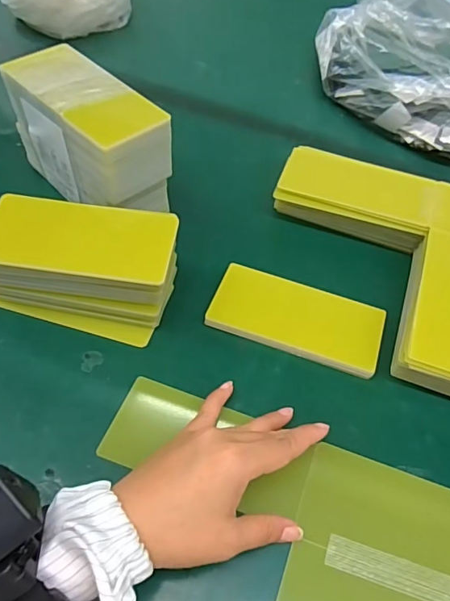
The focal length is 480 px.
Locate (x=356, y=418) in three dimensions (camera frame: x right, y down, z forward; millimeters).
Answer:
(99, 89, 352)

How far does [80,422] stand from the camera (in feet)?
1.134

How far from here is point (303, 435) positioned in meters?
0.310

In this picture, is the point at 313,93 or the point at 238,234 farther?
the point at 313,93

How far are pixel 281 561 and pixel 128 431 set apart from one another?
13.4cm

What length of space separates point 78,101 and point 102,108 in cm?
2.1

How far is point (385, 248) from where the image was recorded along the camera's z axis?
0.462 meters

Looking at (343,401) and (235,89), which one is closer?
(343,401)

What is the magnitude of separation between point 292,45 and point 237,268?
1.362ft

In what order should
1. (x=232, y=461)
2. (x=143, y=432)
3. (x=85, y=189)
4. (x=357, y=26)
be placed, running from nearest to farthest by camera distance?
(x=232, y=461) < (x=143, y=432) < (x=85, y=189) < (x=357, y=26)

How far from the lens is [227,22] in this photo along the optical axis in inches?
28.00

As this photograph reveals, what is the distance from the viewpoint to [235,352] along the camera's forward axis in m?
0.387

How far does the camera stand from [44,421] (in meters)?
0.345

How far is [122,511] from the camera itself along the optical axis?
0.839 ft

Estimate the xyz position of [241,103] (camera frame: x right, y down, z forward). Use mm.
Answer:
(21, -239, 602)

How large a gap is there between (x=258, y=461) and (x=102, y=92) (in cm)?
31.6

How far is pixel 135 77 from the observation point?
0.614 meters

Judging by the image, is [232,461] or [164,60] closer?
[232,461]

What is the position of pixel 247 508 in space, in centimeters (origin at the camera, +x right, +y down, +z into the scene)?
(1.5, 13.5, 30.5)

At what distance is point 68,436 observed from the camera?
340mm

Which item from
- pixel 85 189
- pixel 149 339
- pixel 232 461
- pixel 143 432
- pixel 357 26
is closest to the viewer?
pixel 232 461

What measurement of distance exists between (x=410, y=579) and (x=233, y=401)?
16.5cm

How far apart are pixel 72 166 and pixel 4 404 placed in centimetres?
20.7
